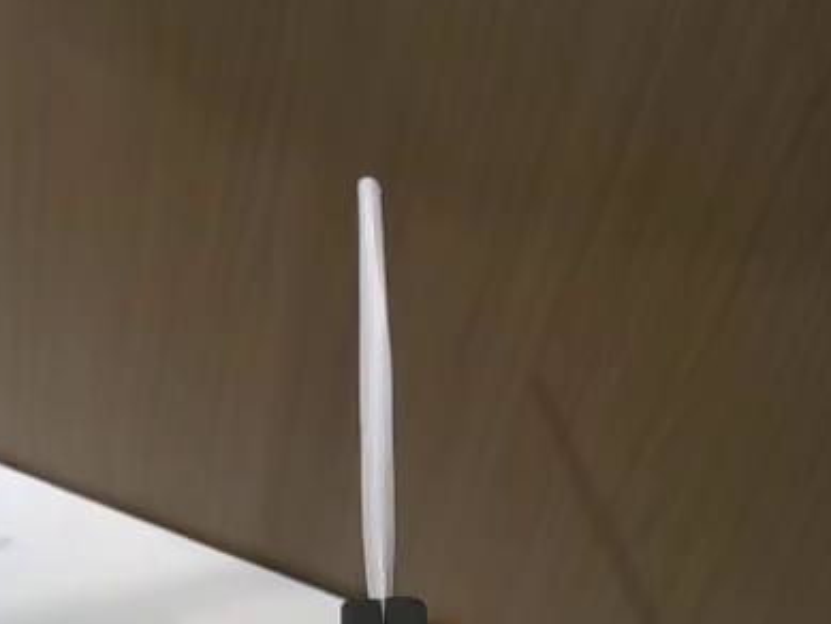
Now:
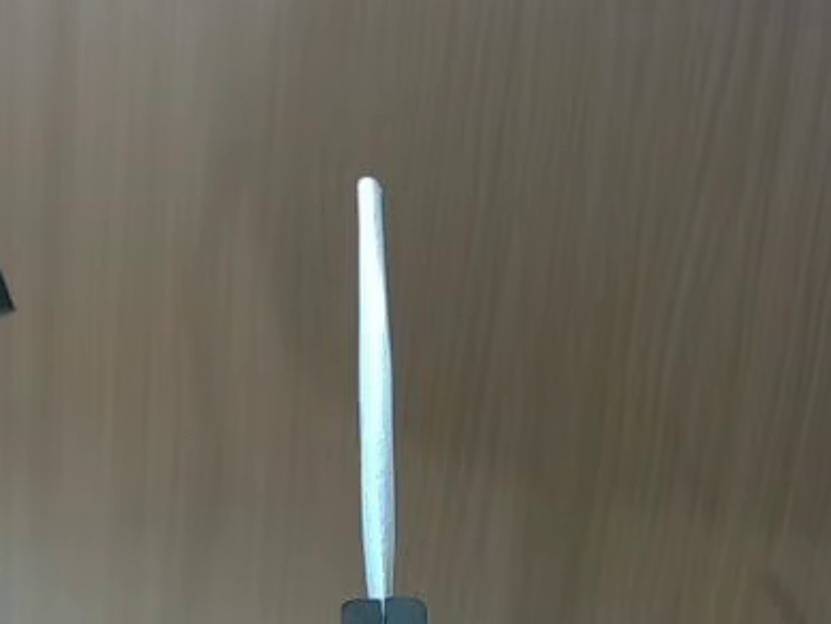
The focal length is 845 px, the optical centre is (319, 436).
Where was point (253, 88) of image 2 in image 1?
out of view
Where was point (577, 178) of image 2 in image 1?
out of view
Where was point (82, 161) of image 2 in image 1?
out of view
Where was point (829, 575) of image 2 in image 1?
[653, 255]
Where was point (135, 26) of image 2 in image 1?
out of view
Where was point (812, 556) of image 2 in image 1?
[639, 232]
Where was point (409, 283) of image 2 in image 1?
out of view
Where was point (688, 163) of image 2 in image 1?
out of view
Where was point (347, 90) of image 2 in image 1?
out of view
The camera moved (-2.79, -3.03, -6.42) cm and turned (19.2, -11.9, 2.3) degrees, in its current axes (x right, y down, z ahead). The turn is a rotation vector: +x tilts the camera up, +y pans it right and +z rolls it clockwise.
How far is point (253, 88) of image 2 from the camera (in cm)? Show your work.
Same point in image 1: out of view, so can't triangulate
Estimated depth ≈ 46.4 cm
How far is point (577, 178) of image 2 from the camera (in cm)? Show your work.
Same point in image 1: out of view, so can't triangulate
Estimated depth ≈ 37.7 cm
